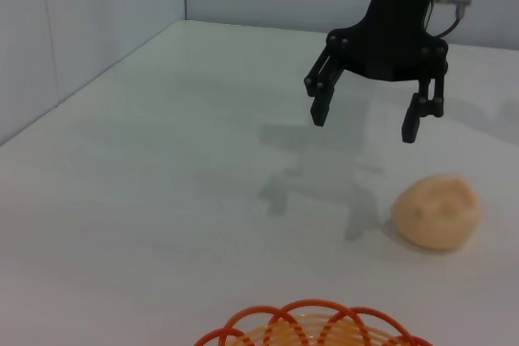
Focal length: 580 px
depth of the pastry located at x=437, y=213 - 0.439 m
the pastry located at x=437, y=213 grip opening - 0.063 m
